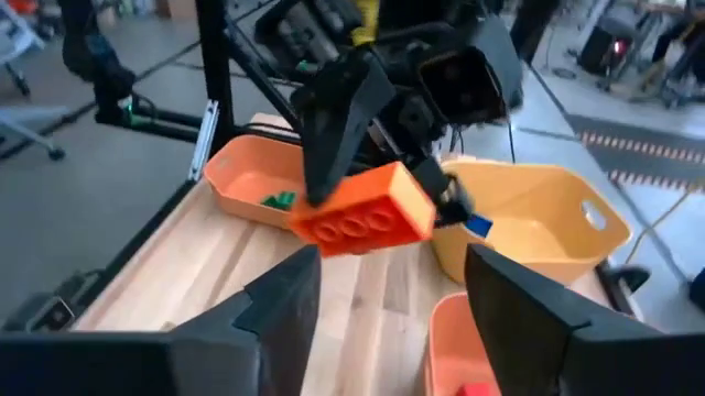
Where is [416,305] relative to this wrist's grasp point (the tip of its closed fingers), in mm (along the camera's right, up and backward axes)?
(77, -131, -402)

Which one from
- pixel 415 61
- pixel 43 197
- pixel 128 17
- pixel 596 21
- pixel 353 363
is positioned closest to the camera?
pixel 415 61

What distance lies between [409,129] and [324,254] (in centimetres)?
9.9

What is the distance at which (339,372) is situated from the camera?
0.424 m

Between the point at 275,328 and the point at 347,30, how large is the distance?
176mm

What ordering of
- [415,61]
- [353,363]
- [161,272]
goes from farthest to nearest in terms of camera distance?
[161,272]
[353,363]
[415,61]

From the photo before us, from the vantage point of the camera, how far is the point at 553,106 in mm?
3526

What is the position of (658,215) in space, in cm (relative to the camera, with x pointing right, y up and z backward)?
(202.2, -9.0, -235.3)

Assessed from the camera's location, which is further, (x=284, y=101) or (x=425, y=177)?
(x=284, y=101)

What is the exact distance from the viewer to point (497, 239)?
2.098 feet

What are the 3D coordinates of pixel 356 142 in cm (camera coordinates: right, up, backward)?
(0.0, 2.9, -17.4)

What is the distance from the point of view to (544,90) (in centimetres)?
383.2

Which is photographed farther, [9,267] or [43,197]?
[43,197]

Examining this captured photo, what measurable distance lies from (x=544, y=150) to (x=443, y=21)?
9.729ft

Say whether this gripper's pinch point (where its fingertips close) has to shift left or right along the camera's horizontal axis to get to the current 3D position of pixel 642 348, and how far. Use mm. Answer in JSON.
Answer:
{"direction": "right", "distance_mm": 27}

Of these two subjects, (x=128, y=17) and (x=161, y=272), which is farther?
(x=128, y=17)

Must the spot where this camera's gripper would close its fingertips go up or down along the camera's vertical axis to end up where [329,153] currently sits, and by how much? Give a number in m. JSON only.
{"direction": "up", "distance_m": 0.041}

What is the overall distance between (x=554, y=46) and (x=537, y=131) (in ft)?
7.802

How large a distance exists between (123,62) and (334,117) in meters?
3.636

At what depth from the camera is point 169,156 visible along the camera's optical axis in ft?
6.706

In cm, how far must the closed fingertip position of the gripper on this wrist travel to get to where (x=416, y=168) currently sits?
11.9

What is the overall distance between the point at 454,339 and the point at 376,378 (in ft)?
0.345

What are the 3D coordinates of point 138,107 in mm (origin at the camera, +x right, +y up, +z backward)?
(-473, 205, -766)

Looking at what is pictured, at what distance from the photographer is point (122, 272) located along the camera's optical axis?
1.591 feet

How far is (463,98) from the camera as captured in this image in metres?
0.211

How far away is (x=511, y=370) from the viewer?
0.257ft

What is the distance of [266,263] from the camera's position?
533mm
